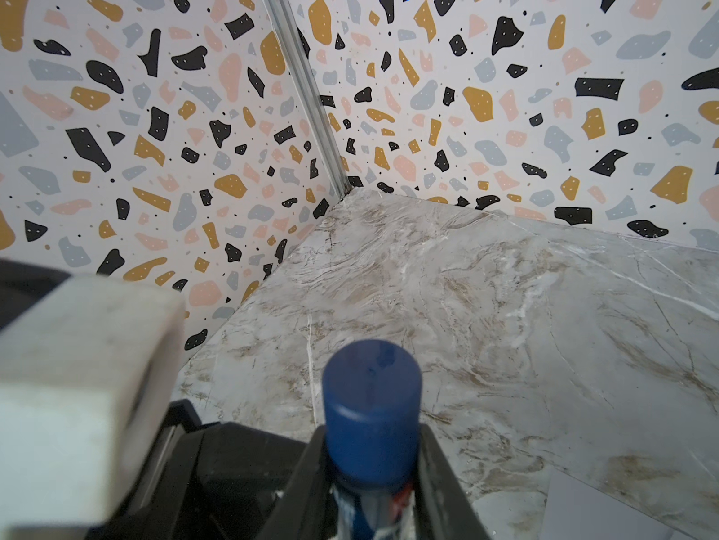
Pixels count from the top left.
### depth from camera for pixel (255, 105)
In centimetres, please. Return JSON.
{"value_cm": 60.7}

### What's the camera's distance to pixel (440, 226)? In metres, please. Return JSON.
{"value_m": 0.594}

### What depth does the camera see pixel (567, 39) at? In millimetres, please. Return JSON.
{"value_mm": 373}

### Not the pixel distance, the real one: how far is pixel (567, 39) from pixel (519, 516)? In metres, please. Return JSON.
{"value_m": 0.520}

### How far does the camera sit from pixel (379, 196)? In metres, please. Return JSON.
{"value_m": 0.727}

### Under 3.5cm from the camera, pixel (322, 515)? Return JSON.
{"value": false}

